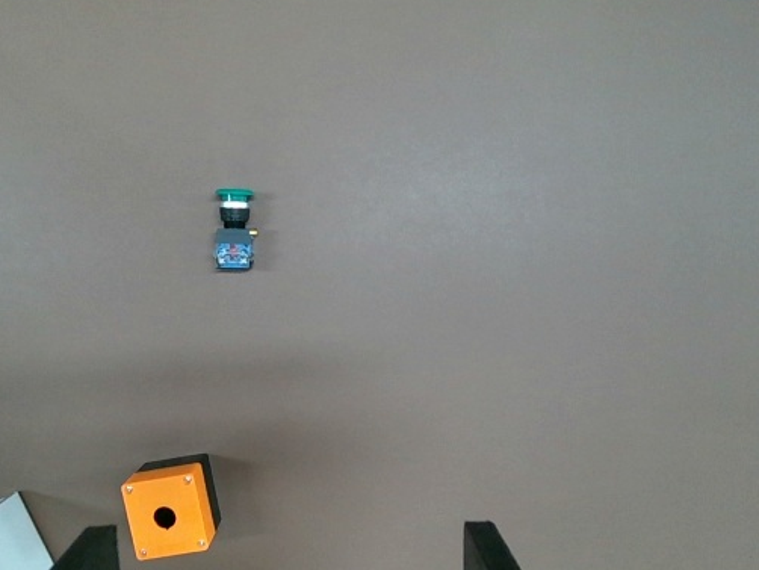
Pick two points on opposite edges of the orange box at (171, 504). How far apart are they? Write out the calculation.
True size ≈ 9.7 cm
Edges: (162, 460), (181, 553)
Size in pixels = √((181 - 162)² + (553 - 460)²) = 95 px
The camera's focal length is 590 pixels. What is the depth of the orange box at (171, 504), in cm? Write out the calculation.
Depth = focal length · true size / size in pixels = 590 · 9.7 / 95 = 60.2 cm
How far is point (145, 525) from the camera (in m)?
0.568
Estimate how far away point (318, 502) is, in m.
0.626
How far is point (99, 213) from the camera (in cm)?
59.9
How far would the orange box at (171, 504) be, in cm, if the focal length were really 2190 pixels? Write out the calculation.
Depth = focal length · true size / size in pixels = 2190 · 9.7 / 95 = 223.6 cm
